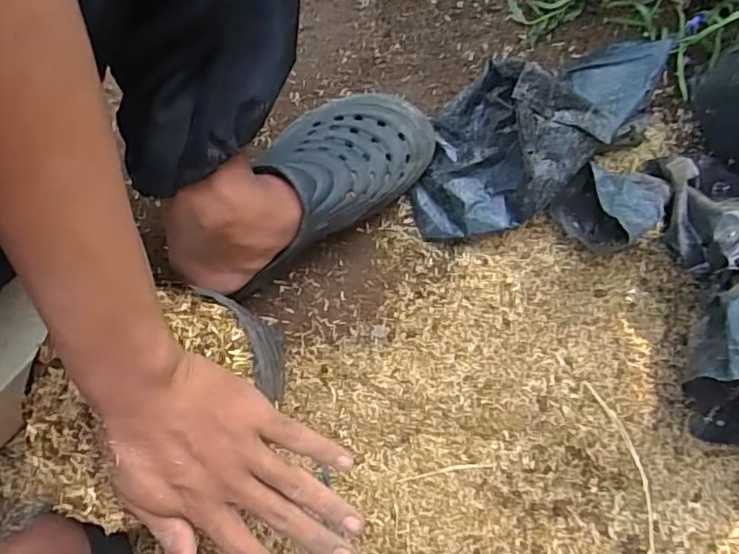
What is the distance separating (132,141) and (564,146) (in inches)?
13.86

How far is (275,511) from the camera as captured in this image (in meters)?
0.365

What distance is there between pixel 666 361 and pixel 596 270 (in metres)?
0.109

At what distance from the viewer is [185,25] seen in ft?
1.060

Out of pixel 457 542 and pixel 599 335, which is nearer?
pixel 457 542

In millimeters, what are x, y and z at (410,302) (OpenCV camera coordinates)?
(41, 25, 554)

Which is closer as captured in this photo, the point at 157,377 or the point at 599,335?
the point at 157,377

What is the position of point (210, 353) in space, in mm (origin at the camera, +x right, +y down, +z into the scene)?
(-107, 51, 377)

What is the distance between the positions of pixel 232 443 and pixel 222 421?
0.015 metres

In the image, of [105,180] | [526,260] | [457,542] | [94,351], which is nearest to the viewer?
[105,180]

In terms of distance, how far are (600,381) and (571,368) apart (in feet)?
0.087

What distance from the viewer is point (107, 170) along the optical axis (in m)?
0.267

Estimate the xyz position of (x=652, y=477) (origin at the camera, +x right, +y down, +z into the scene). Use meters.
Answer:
(0.256, 0.182, 0.511)

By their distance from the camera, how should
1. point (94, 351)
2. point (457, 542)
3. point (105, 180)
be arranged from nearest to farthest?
point (105, 180)
point (94, 351)
point (457, 542)

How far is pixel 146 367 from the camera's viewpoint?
12.77 inches

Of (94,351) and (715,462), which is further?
(715,462)

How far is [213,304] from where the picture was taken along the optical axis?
15.28 inches

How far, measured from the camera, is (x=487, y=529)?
50.7cm

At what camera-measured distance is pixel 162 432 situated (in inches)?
13.28

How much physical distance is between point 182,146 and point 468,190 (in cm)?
27.3

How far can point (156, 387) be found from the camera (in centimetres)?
33.5

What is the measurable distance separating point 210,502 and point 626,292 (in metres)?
0.428

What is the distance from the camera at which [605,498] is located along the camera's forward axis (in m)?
0.516
